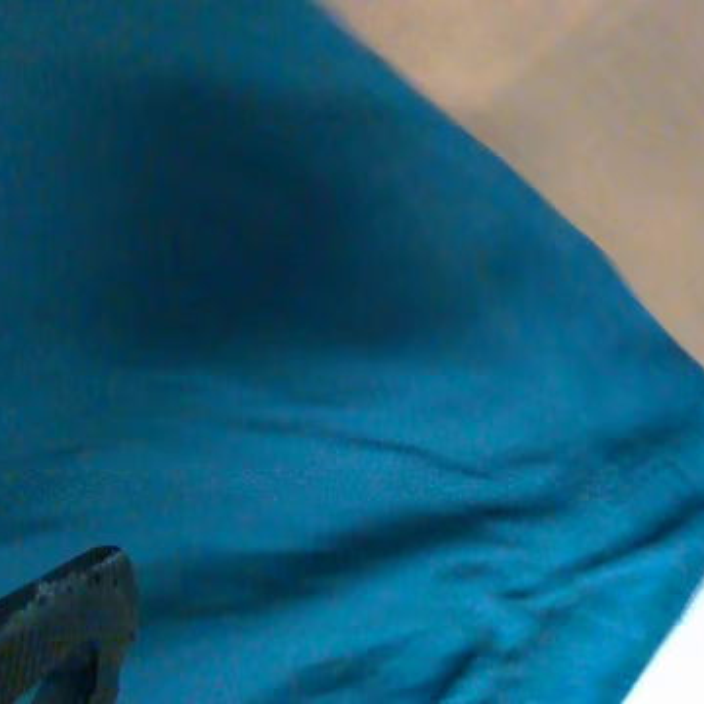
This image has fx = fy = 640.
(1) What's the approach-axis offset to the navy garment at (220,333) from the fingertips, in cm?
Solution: 12.9 cm
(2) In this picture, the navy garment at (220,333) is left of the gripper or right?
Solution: left
